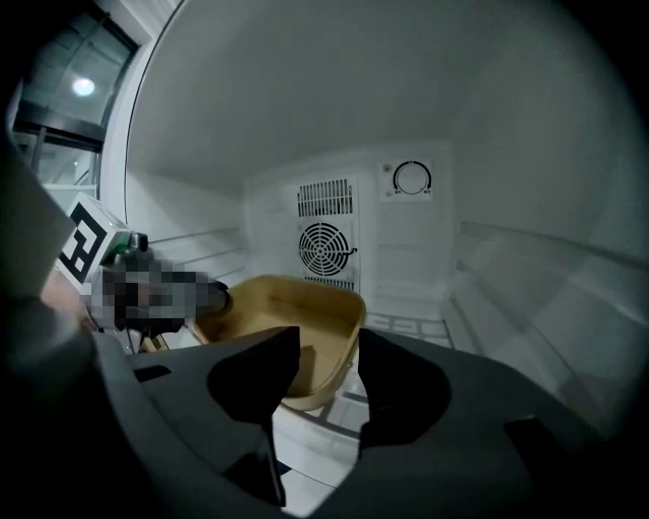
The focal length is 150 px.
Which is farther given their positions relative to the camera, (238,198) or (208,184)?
(238,198)

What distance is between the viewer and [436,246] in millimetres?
162

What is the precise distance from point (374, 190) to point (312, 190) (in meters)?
0.091

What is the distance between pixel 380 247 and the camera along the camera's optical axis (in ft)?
0.641

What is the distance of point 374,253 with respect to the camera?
0.201 m

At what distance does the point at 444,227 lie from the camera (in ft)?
0.500

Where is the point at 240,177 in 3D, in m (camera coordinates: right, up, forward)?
(-0.157, 0.144, 0.245)

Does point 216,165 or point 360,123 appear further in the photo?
point 216,165

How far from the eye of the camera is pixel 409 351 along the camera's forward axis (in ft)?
0.179

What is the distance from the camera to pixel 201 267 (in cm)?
21.2

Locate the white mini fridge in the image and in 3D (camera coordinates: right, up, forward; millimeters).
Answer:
[405,257], at (103, -4, 184)

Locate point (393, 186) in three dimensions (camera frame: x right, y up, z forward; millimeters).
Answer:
(84, 85, 169)

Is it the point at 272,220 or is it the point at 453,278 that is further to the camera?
the point at 272,220

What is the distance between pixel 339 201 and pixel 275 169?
126 mm

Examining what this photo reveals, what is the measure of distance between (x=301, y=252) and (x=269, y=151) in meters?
0.155

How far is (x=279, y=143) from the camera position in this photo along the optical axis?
0.155 m

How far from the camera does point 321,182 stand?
0.209m

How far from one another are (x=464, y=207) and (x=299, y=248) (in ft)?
0.734
